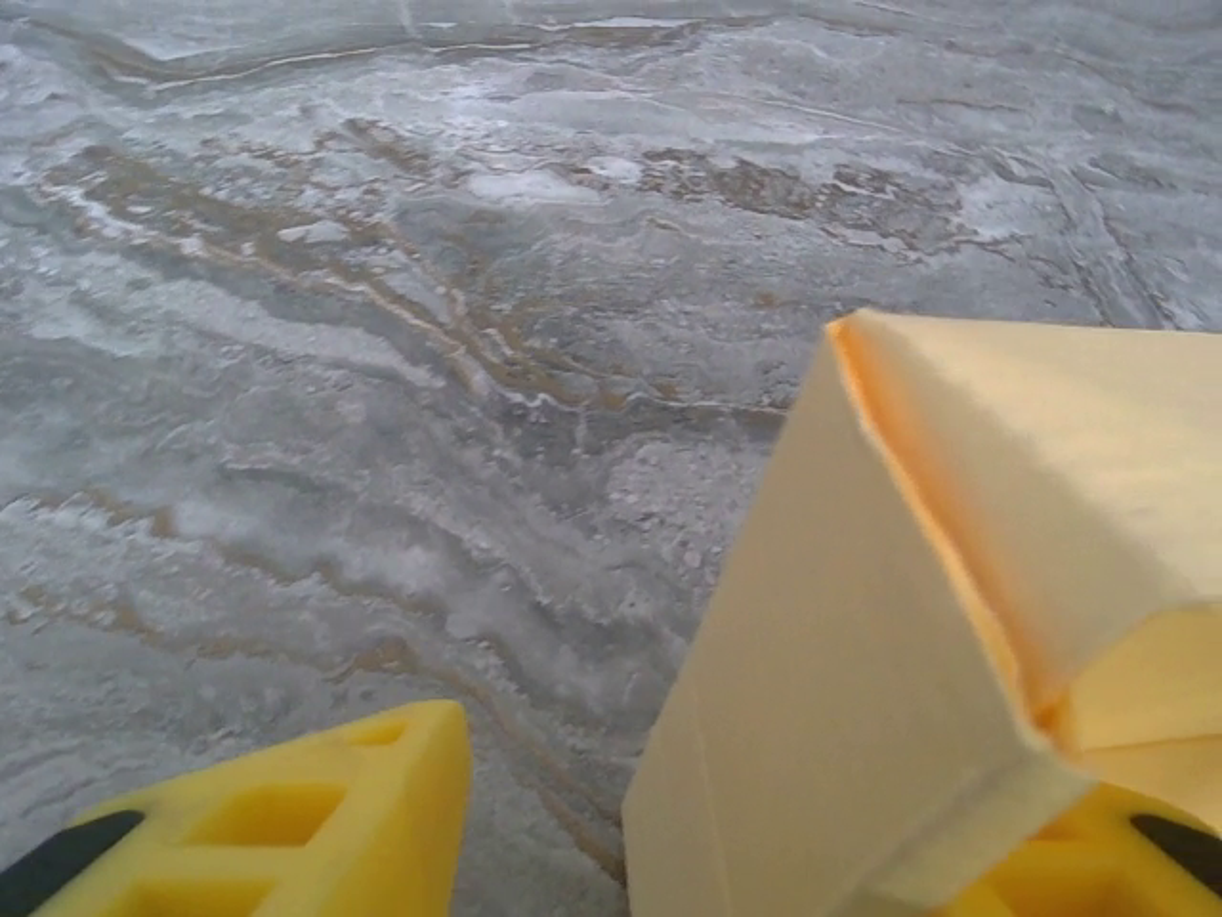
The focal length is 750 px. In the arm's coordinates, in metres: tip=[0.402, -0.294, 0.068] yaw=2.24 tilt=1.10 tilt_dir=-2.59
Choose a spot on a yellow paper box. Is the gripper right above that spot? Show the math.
Yellow paper box: at (961, 629)
Going straight down, the gripper lands at: (569, 818)
Gap right in the picture: about 0.009 m
Gap up in the picture: about -0.007 m, ignoring height (the point only appears above the landing spot because of the viewpoint)
Picture right, in the arm's axes = (cos(yaw), sin(yaw)) = (cos(2.24), sin(2.24)) = (-0.620, 0.784)
Picture up, in the arm's axes = (-sin(yaw), cos(yaw)) = (-0.784, -0.620)
Move = gap right * picture right + gap up * picture up = 0.009 * (-0.620, 0.784) + (-0.007) * (-0.784, -0.620) = (0.000, 0.011) m
Target = tip + move = (0.402, -0.294) + (0.000, 0.011) = (0.402, -0.283) m
Length of the move = sqrt(0.000^2 + 0.011^2) = 0.011 m
Lined up (within 0.02 m)? 0.011 < 0.02, so yes
